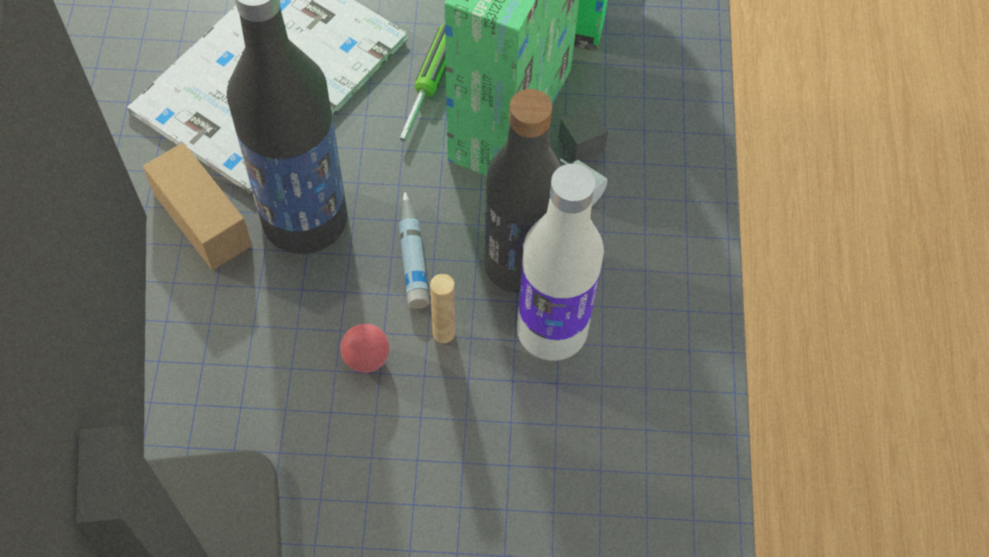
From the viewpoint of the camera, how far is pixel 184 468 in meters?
0.997

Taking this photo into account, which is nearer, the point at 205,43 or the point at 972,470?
the point at 205,43

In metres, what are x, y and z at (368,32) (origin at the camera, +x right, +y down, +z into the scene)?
(-0.120, -0.234, 1.203)

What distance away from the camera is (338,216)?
3.555 ft

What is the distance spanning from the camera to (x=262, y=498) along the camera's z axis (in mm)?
987

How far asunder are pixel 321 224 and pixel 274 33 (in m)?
0.228

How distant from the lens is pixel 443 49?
1183 millimetres

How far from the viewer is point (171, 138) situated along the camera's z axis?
3.781ft

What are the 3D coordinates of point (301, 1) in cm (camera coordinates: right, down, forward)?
(-18.6, -26.7, 121.9)

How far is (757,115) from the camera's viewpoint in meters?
2.066

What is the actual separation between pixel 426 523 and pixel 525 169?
28.7cm

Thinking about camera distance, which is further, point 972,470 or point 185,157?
point 972,470

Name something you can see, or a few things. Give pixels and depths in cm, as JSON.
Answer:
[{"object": "marker", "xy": [412, 257], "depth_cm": 108.1}, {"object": "box", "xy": [500, 67], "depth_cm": 99.5}]

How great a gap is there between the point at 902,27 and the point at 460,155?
4.255 feet

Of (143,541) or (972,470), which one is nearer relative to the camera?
(143,541)

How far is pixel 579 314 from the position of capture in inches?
39.06

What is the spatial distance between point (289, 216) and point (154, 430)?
204 mm

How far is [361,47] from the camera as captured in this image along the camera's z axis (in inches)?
47.02
